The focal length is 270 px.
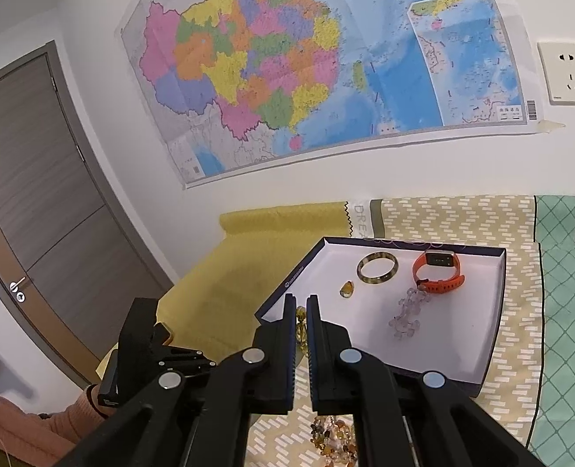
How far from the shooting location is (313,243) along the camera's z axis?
0.524m

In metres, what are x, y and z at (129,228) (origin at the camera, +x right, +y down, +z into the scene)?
(-0.926, -0.028, 1.380)

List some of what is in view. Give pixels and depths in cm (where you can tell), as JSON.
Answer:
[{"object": "door", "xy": [33, 216]}, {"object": "yellow-green bead necklace", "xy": [300, 315]}, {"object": "amber bangle", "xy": [359, 266]}, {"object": "clear crystal bracelet", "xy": [408, 310]}, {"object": "navy box", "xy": [449, 348], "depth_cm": 22.5}, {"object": "orange watch", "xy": [438, 258], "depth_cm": 31.8}]

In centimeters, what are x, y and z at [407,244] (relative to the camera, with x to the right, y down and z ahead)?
(17.0, 1.5, 35.5)

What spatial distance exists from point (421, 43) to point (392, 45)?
44 mm

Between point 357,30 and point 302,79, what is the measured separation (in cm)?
13.4

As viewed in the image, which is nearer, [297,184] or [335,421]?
[335,421]

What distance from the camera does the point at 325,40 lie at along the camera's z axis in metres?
0.340

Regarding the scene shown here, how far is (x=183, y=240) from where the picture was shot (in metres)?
1.176

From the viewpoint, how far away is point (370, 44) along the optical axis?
30.9 cm

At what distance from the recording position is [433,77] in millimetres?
290

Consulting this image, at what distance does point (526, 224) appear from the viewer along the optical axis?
28.9cm

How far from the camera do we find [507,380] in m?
0.159

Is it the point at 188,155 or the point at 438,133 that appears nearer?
the point at 438,133

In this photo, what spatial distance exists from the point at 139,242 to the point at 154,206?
40.7 cm

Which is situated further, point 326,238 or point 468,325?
point 326,238

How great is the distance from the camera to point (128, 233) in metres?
1.378

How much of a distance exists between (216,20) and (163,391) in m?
0.600
